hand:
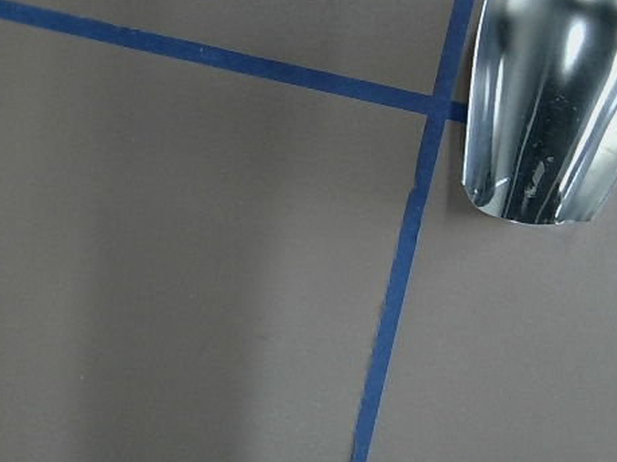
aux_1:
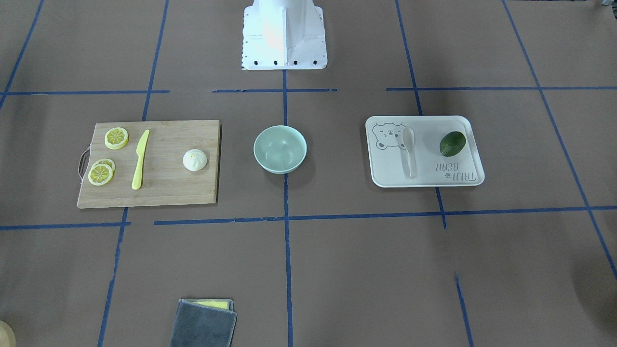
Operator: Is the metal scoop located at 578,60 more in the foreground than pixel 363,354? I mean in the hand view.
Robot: Yep.
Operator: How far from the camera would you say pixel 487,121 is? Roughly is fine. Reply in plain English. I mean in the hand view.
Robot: The depth is 30 centimetres.
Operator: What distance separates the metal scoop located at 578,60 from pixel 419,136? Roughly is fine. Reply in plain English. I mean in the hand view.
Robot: The distance is about 9 centimetres.
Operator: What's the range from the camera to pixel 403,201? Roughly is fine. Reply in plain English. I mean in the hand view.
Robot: 32 centimetres, roughly.
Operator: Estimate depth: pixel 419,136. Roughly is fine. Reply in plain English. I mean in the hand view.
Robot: That's 32 centimetres.
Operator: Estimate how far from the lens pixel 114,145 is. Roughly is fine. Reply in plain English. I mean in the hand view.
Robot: Maybe 33 centimetres.
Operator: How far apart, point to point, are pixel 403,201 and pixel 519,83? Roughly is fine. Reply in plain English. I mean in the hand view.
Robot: Straight line: 8 centimetres.
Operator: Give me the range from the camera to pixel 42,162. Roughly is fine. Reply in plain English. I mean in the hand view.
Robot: It's 33 centimetres away.
